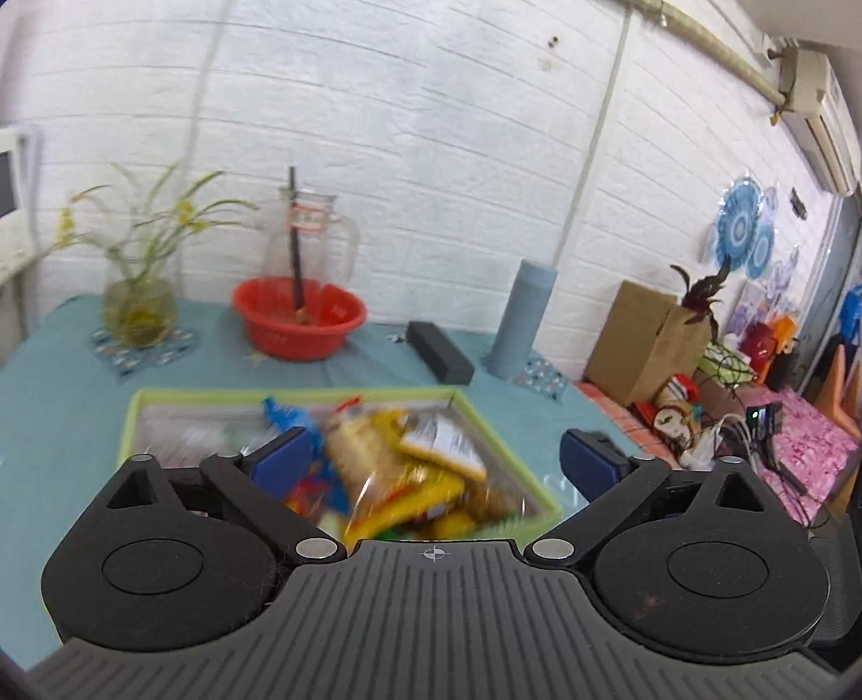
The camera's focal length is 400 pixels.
Prompt: Looking at this picture, how long is the grey tumbler located at (534,282)? Reply in plain English.
Response: Probably 7.5 inches.

Prompt: The grey tumbler located at (534,282): how wide? Reply in plain English.
Response: Somewhere near 2.3 inches.

Prompt: What's the depth to the potted plant located at (139,302)? Reply in plain English.
Response: 16.0 inches.

